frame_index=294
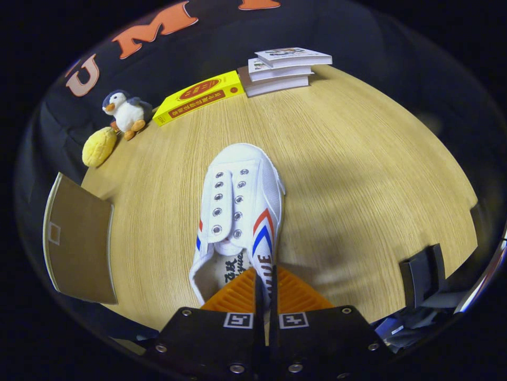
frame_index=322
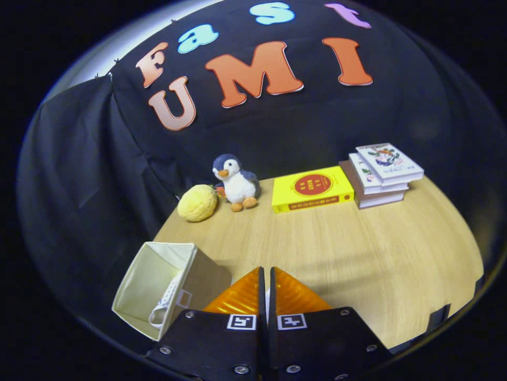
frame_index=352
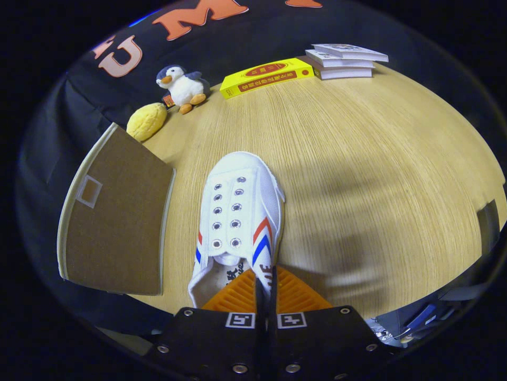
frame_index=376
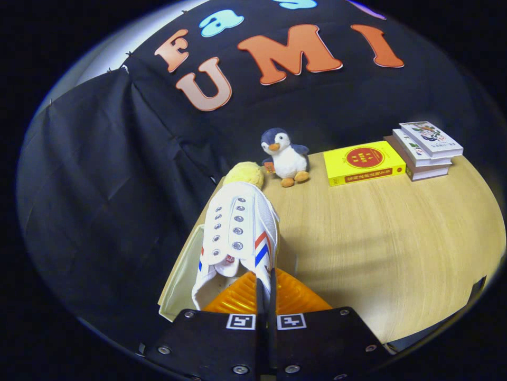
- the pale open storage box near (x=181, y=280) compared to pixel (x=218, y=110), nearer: the pale open storage box near (x=181, y=280)
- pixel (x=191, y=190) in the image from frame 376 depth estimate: 107.6 cm
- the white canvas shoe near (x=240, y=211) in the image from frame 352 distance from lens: 16.7 cm
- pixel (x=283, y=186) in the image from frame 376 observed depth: 60.7 cm
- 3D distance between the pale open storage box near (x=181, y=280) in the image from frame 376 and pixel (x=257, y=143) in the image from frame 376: 78.3 cm
